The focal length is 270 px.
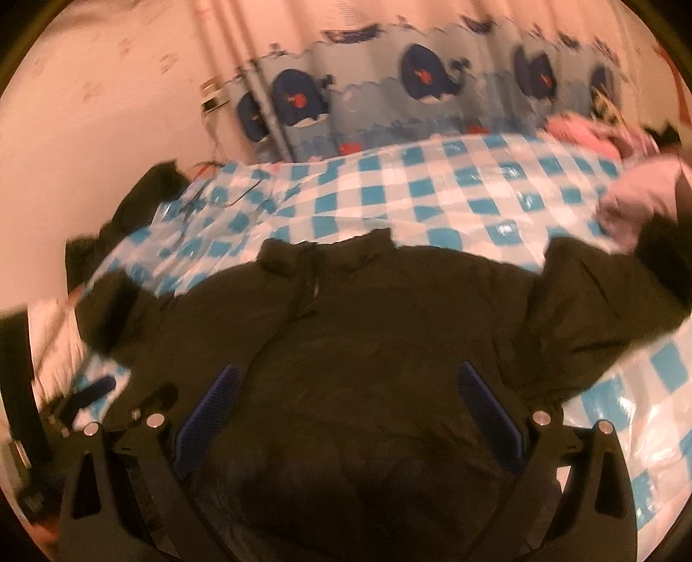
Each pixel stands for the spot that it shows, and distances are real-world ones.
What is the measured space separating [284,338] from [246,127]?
94.1 cm

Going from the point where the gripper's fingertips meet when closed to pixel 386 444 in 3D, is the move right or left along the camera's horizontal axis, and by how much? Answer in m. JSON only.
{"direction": "right", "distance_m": 0.028}

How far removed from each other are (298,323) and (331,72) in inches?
33.32

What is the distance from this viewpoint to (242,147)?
37.66 inches

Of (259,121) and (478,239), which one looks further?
(259,121)

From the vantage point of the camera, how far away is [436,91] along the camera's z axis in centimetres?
71.1

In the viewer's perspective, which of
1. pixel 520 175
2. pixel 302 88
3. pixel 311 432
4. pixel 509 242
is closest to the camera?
pixel 311 432

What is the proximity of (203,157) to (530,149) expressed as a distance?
1235mm

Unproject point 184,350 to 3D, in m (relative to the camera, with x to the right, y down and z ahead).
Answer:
(-0.218, 0.090, 0.290)

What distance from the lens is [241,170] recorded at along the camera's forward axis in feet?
2.346

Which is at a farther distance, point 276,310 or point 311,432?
point 276,310

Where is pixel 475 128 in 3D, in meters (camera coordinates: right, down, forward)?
(0.486, -0.590, 0.781)

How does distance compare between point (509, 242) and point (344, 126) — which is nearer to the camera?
point (509, 242)

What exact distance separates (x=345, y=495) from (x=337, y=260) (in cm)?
32.7

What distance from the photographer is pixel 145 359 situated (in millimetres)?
278

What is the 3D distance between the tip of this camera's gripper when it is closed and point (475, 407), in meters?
0.067

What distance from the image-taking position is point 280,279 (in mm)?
405

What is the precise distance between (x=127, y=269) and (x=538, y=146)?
108.1 centimetres

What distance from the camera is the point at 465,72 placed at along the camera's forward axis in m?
0.628

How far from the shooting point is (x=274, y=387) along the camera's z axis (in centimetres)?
24.0

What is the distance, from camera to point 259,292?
0.386m

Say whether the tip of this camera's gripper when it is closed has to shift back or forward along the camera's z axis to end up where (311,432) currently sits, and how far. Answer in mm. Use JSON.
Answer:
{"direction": "forward", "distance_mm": 62}

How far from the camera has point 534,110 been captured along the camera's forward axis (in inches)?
23.93

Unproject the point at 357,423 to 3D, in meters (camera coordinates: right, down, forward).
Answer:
(0.007, 0.116, 0.193)

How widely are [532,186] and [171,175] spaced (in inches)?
39.70

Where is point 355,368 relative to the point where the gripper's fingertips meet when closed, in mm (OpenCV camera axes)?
(6, 46, 114)

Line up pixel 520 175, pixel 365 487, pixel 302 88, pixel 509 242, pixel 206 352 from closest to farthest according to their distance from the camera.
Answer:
1. pixel 365 487
2. pixel 206 352
3. pixel 509 242
4. pixel 520 175
5. pixel 302 88
